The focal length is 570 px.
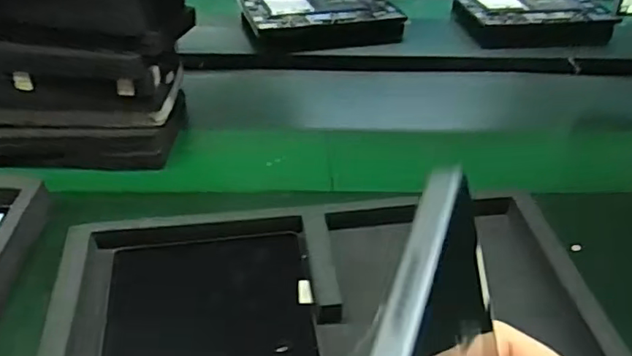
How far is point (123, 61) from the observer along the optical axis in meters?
0.583

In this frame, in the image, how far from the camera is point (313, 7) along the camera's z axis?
102.3 centimetres

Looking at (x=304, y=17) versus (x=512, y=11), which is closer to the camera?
(x=304, y=17)

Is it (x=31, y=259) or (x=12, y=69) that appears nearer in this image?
(x=31, y=259)

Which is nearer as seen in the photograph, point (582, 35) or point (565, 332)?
point (565, 332)

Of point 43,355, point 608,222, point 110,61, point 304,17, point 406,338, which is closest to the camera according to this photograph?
point 406,338

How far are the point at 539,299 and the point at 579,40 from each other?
76.5 centimetres

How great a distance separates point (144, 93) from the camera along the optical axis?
602mm

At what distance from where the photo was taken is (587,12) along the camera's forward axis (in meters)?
1.113

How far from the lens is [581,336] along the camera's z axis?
1.454 ft

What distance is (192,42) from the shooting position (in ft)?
3.935

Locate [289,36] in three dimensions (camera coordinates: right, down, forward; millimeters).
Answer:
(-42, -229, 939)

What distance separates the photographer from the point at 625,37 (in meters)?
1.075

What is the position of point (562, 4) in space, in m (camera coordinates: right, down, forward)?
(0.495, -0.347, 1.146)

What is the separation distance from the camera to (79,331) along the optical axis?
437 mm

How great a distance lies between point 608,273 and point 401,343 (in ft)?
2.697

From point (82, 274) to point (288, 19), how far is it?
622mm

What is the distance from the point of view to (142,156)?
630 mm

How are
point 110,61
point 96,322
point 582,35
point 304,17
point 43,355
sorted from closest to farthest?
point 43,355
point 96,322
point 110,61
point 304,17
point 582,35

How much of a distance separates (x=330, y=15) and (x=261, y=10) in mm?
124

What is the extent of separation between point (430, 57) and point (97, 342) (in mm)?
754

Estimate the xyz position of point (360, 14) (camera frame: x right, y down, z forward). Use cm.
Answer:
(7.9, -28.7, 101.1)

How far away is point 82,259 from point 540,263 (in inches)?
15.58
